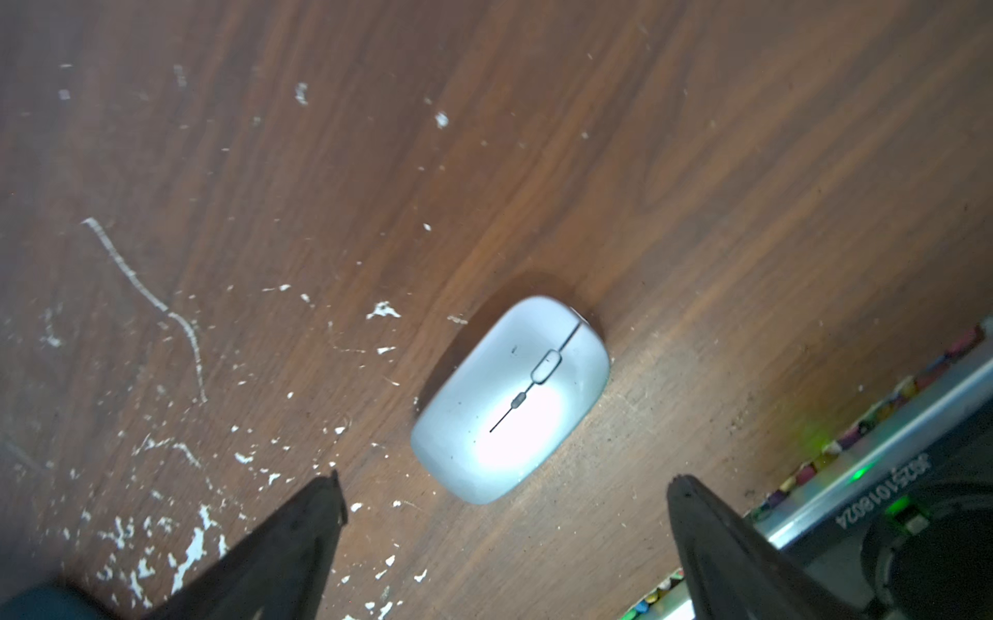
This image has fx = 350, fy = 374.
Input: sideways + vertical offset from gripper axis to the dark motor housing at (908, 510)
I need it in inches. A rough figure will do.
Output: 6 in to the right / 1 in down
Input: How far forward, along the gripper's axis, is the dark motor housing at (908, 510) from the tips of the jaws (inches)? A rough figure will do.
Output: 1 in
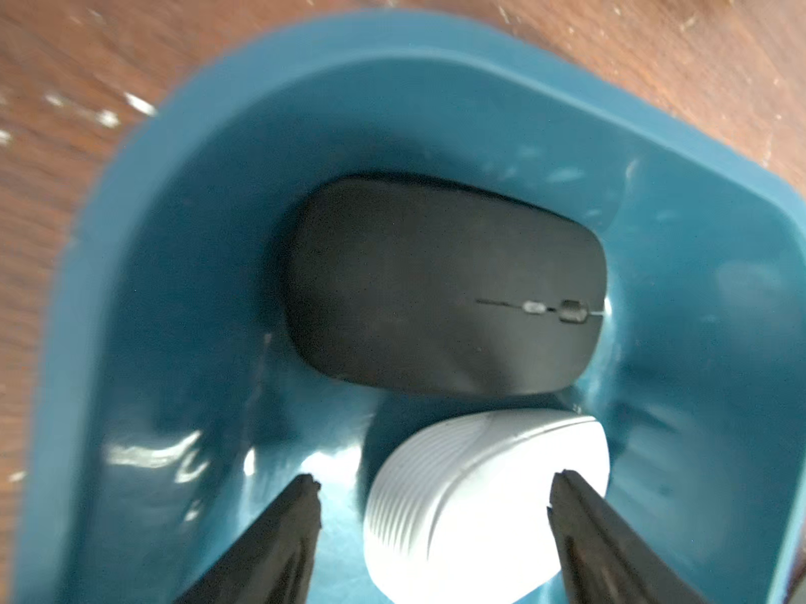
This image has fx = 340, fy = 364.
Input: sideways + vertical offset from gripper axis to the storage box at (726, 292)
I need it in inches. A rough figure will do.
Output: 3 in to the right / 2 in up
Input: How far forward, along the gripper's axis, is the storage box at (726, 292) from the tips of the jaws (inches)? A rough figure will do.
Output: 1 in
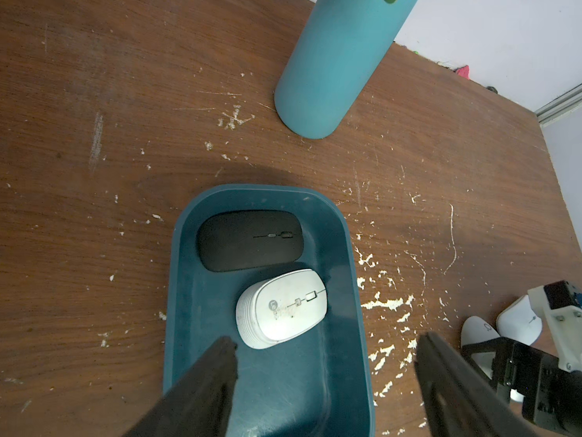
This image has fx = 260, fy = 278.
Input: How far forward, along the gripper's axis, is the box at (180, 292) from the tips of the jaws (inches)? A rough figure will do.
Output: 4 in
